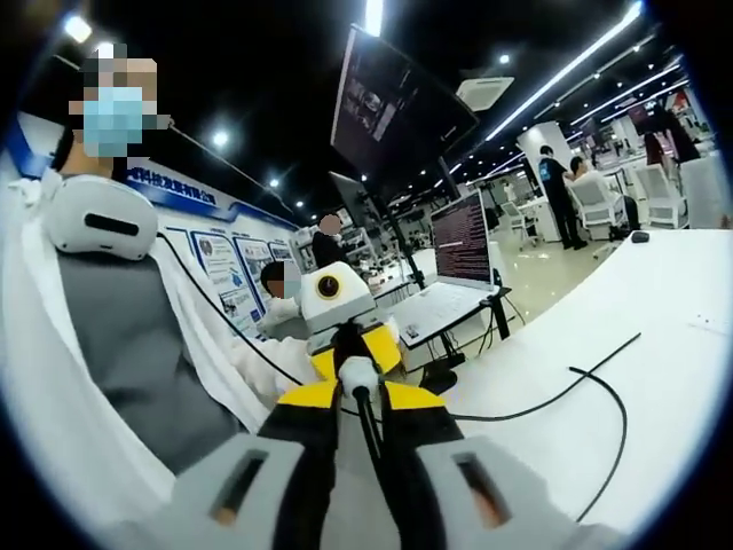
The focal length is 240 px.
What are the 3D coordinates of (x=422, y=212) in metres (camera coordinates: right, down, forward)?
(1.061, -1.238, 4.409)

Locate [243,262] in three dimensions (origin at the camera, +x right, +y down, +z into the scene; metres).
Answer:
(-1.456, -0.172, 2.601)

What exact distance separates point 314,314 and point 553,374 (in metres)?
0.462

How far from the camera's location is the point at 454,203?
2.129 ft

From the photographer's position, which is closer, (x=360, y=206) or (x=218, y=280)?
(x=360, y=206)

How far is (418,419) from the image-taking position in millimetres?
74

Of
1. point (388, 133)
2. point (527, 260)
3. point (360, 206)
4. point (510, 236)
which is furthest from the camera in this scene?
point (510, 236)

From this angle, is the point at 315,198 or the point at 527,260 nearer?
the point at 527,260

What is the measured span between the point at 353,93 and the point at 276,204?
4.035 metres

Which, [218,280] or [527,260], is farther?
[527,260]

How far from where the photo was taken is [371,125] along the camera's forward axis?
23.95 inches

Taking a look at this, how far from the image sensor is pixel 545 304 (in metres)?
1.819

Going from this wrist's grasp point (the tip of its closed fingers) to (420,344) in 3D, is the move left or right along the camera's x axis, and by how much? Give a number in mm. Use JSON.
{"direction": "right", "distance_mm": 116}

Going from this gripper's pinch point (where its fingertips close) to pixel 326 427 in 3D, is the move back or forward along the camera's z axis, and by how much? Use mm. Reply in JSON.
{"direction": "back", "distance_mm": 56}

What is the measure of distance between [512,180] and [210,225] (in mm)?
5858

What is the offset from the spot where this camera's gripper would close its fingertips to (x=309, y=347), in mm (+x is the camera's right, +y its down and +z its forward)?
(-59, 7, 99)

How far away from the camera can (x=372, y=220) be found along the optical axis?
5.177ft

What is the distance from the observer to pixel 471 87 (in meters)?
2.162

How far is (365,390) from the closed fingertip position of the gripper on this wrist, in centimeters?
1.0

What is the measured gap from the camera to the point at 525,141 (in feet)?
13.310

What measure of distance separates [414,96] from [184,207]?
2402mm

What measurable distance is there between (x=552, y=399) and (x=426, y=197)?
4.568 m

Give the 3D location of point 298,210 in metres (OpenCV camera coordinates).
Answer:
(-1.430, -1.415, 4.811)

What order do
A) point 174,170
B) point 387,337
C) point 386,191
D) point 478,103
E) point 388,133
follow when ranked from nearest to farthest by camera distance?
point 387,337 → point 388,133 → point 386,191 → point 174,170 → point 478,103

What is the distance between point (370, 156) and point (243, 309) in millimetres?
2074

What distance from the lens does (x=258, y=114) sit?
6.859 feet

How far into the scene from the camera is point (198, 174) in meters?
2.218
